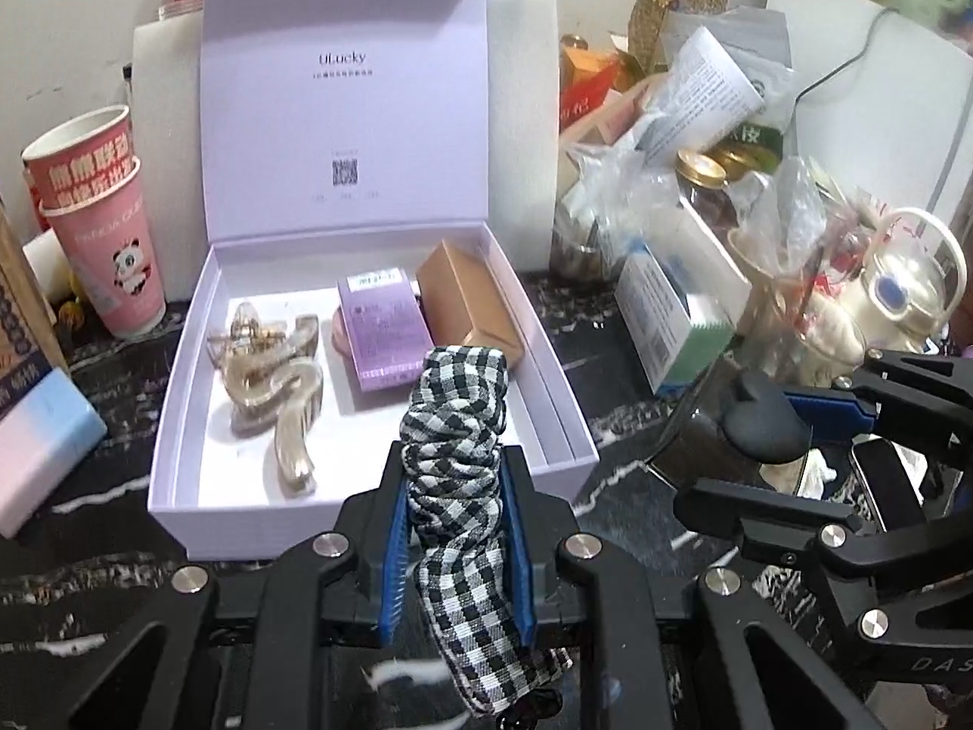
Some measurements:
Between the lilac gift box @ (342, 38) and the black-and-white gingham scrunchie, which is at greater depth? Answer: the lilac gift box
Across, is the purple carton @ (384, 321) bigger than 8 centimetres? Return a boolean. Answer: false
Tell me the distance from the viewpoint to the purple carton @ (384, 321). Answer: 30.0 centimetres
